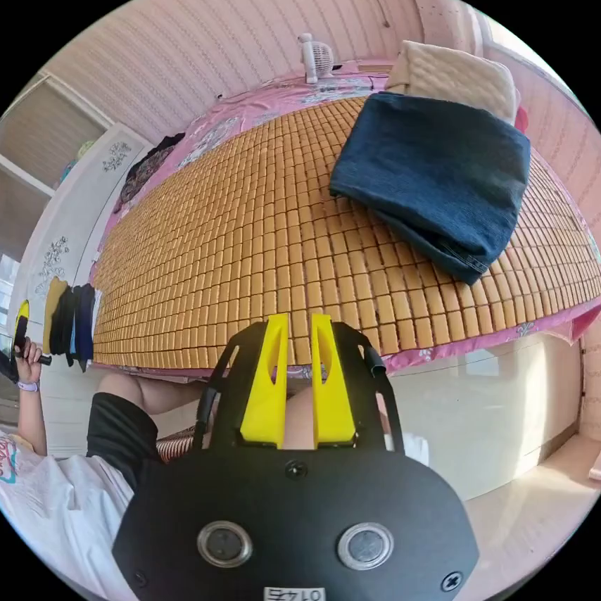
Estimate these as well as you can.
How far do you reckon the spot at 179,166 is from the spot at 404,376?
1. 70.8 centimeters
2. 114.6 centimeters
2
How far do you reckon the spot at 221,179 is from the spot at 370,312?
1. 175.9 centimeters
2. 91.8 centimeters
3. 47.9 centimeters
3
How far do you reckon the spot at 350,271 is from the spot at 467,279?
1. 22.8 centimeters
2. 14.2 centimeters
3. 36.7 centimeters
2
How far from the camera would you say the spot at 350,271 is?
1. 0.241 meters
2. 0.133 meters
1
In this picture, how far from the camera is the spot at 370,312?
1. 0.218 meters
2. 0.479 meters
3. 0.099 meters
1
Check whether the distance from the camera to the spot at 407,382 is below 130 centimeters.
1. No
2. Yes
2
